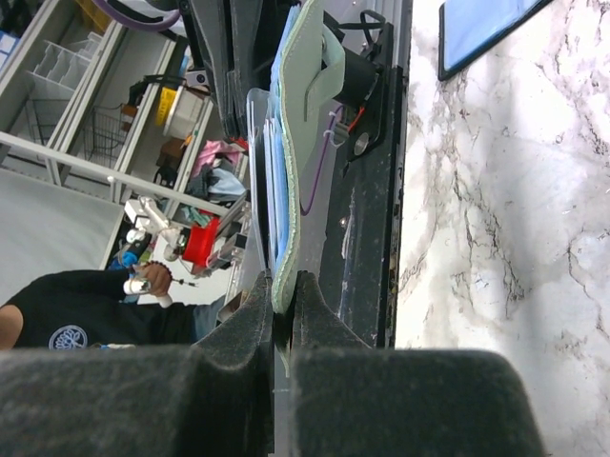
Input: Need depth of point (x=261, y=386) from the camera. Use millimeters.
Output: 79
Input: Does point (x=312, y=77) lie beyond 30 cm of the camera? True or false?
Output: false
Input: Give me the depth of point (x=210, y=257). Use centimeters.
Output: 104.9
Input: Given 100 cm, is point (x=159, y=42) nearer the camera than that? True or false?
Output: false
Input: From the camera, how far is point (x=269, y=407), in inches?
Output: 3.6
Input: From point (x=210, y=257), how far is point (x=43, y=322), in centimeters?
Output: 47.9
